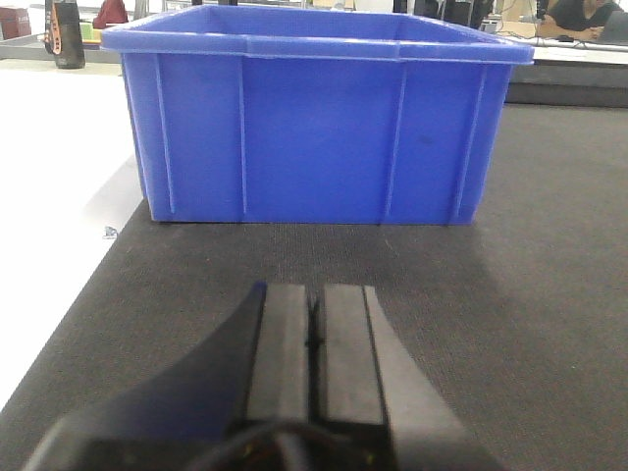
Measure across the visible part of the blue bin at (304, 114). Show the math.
Actual size ≈ 31.5 cm
Endpoints: (131, 113), (499, 117)
Apparent size = sqrt((499 - 131)^2 + (117 - 113)^2) = 368 px
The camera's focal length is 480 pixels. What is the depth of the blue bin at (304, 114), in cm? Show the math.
Depth = focal length * actual size / apparent size = 480 * 31.5 / 368 = 41.1 cm
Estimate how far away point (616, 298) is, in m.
0.375
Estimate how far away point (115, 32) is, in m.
0.364
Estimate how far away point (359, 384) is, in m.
0.081
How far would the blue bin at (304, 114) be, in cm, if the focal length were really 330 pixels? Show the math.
Depth = focal length * actual size / apparent size = 330 * 31.5 / 368 = 28.2 cm
